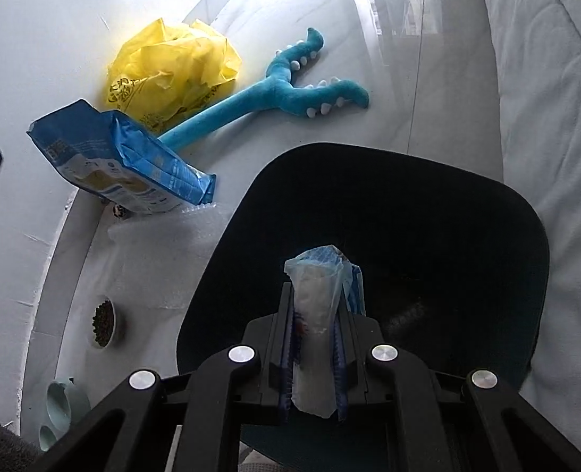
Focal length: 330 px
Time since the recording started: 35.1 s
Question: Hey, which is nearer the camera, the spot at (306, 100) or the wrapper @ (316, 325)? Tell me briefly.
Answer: The wrapper @ (316, 325) is in front.

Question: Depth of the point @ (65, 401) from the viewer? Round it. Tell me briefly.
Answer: Around 53 cm.

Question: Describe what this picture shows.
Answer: A dark gripper holds a crumpled, pale piece of plastic over a black container, with a yellow bag, a blue packet and a teal tentacle-like object on the pale floor behind it.

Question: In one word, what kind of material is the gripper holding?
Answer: Plastic

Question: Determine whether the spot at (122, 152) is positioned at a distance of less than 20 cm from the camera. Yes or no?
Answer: No

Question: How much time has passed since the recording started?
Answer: 35.1 s

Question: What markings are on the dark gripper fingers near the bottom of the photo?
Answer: White round dots

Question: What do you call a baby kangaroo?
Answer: A joey

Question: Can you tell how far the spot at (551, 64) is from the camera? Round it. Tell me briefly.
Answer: I'd say 14 cm.

